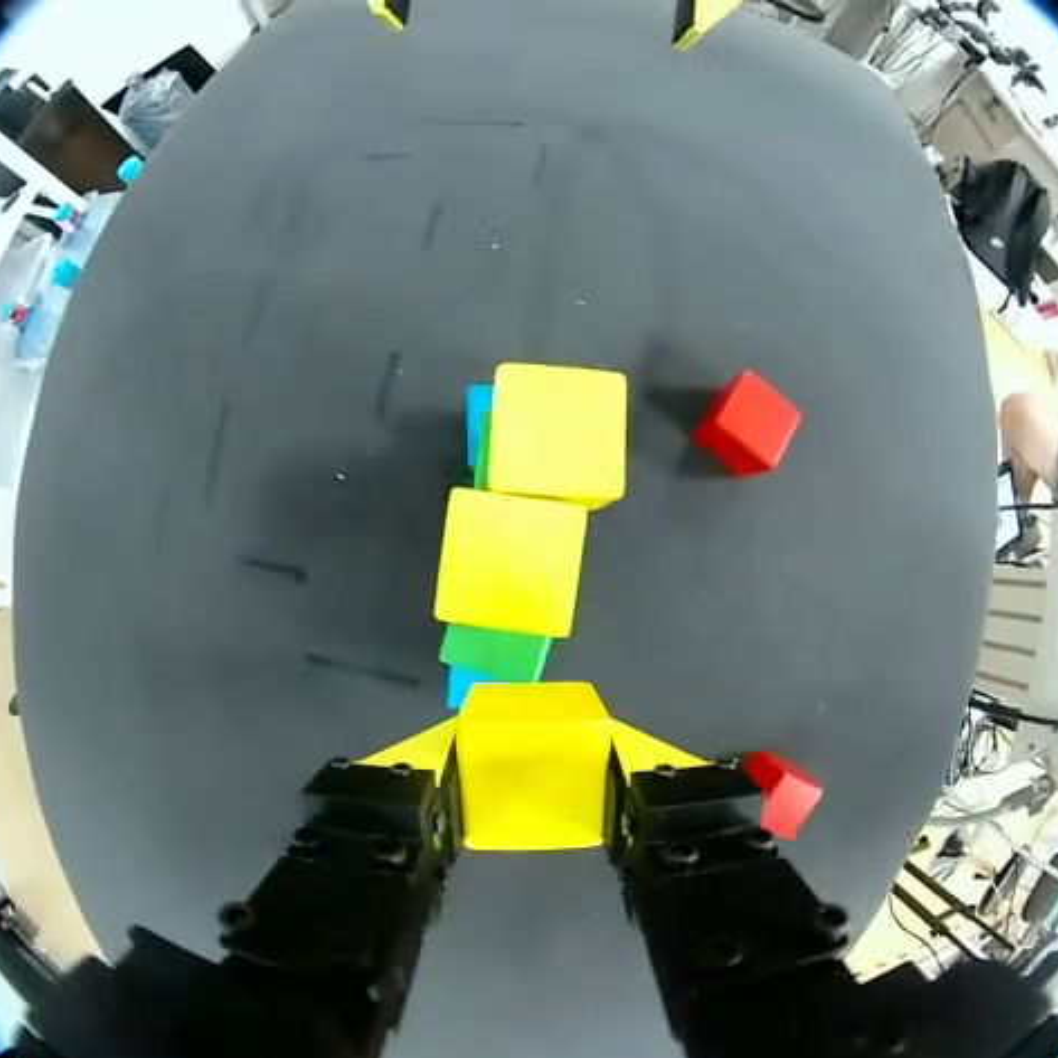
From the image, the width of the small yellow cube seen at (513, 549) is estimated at 31 mm.
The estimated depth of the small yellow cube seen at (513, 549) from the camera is 103 mm.
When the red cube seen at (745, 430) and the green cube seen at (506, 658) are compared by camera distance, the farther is the red cube.
